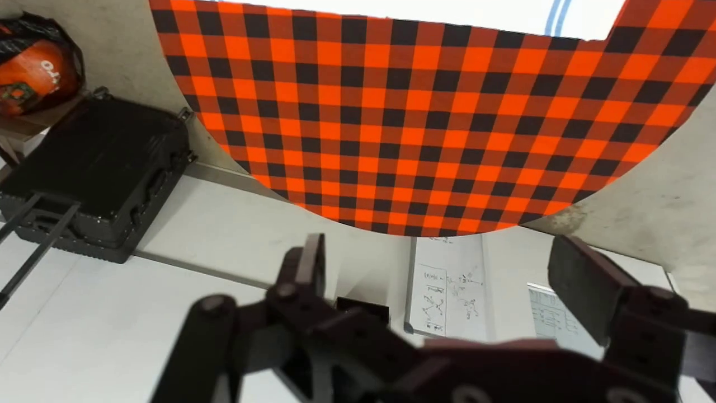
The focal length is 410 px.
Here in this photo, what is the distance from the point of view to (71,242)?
150.5 centimetres

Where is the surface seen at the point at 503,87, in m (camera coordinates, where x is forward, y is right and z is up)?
(0.692, 0.247, 0.192)

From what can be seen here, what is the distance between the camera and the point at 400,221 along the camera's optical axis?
0.974 metres

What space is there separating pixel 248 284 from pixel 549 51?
1.384m

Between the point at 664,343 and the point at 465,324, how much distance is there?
1.542m

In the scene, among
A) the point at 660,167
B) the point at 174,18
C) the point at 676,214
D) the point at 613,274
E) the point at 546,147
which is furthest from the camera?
the point at 676,214

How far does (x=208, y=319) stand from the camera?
10.3 centimetres

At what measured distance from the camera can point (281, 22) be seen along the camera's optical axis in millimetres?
676

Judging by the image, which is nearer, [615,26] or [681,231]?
[615,26]

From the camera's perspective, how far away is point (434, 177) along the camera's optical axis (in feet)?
2.817

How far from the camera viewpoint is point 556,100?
692 mm

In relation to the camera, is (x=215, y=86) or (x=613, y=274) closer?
(x=613, y=274)

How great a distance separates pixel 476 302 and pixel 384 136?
1038mm

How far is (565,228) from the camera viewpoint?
1.893 m

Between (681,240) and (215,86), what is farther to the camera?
(681,240)

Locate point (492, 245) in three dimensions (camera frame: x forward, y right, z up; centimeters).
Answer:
(180.8, 59.6, -19.4)

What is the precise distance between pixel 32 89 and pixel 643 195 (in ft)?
7.922

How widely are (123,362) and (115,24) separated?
4.114 feet

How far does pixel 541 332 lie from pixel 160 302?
144.0 cm

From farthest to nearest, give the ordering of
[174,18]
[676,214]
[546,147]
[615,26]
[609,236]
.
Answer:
[609,236], [676,214], [546,147], [174,18], [615,26]

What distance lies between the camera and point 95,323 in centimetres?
143.6

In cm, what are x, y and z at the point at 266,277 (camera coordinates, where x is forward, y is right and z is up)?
(170.0, -37.5, -31.4)

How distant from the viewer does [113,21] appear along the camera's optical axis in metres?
1.583
